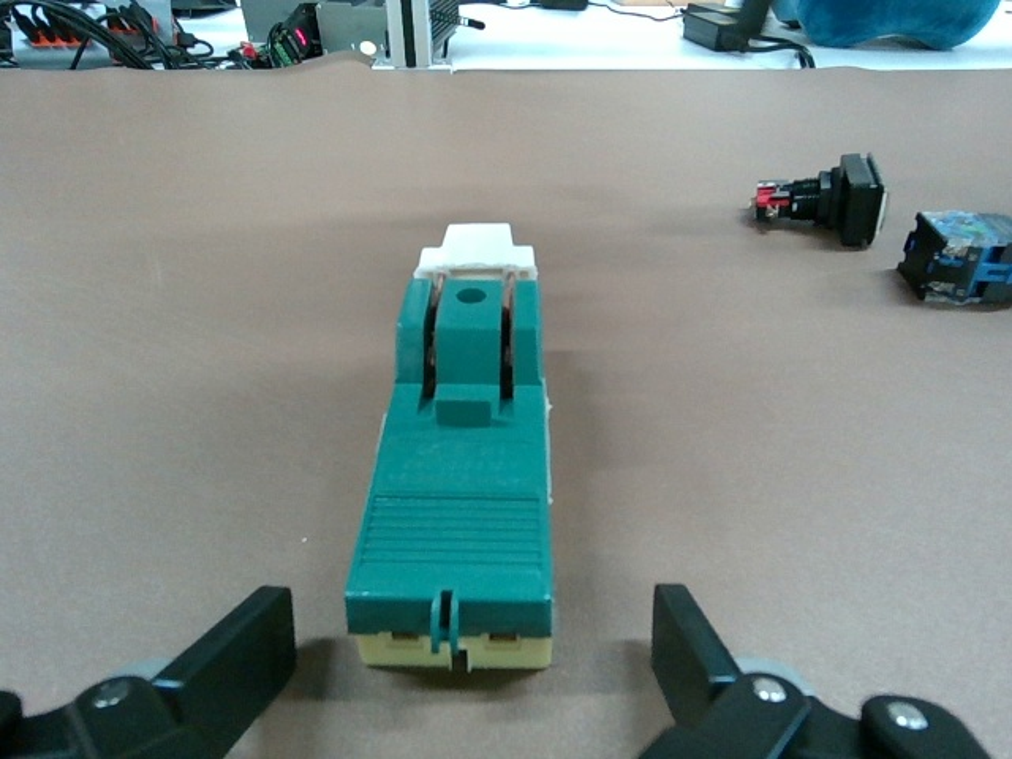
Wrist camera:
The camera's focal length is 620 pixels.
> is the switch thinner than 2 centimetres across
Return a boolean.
False
